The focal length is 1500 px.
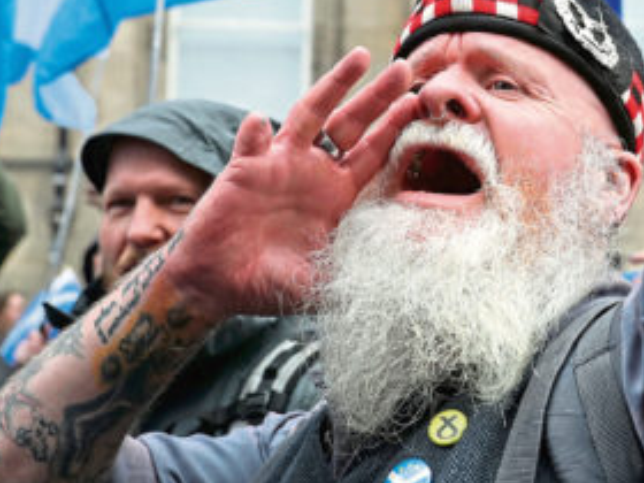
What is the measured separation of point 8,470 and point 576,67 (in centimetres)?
97

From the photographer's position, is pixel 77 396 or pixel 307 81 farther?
pixel 307 81

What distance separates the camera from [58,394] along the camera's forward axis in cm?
201

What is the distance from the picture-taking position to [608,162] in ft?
7.14

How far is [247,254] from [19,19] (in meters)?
2.67

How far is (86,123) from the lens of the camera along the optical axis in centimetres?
470

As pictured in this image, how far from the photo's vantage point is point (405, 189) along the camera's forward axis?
2191 mm

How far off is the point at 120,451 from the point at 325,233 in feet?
1.41

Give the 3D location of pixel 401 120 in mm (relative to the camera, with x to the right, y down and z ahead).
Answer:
(108, -164, 2037)

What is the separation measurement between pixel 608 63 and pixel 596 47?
3 cm

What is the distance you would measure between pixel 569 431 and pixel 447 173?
2.31 ft

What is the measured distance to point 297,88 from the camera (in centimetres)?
1006

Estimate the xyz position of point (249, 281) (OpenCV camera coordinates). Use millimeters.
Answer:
(-92, 51, 1946)

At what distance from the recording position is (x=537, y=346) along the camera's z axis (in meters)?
1.86

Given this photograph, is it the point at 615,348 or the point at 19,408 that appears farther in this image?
the point at 19,408

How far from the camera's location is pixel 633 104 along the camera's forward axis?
226cm

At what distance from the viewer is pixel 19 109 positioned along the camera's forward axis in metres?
9.89

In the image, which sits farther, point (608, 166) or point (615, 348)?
point (608, 166)

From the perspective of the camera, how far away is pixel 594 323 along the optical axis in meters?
1.80

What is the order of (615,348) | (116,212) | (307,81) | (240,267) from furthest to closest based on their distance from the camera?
(307,81)
(116,212)
(240,267)
(615,348)

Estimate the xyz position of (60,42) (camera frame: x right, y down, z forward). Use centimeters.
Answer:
(-75, -58, 442)

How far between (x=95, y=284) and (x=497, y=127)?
5.39 ft

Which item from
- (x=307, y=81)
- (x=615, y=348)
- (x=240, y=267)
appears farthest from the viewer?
(x=307, y=81)
